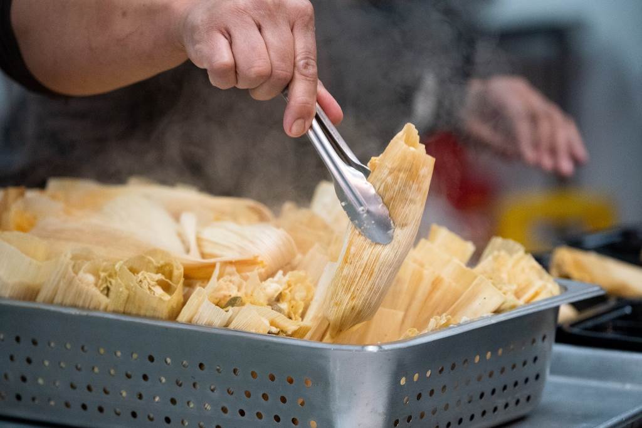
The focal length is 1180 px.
Operator: the depth at the metal tongs at column 350, row 180? Use cm. A rough figure will do.
Robot: 96 centimetres
Operator: Is the surface at column 627, row 346 nearer than 90 centimetres to the camera or not? Return a boolean.
Robot: false
Operator: camera to the surface at column 409, row 213 distance pls
Use cm. A rough figure will do.
Robot: 99 centimetres
Operator: In terms of distance to the camera, which is greater: the surface at column 628, row 354 or the surface at column 83, row 359?
Robot: the surface at column 628, row 354
Operator: I'd like to know the distance between the metal tongs at column 350, row 180 and the surface at column 628, row 354. Use cm. A rough figure will do.
Robot: 43 centimetres
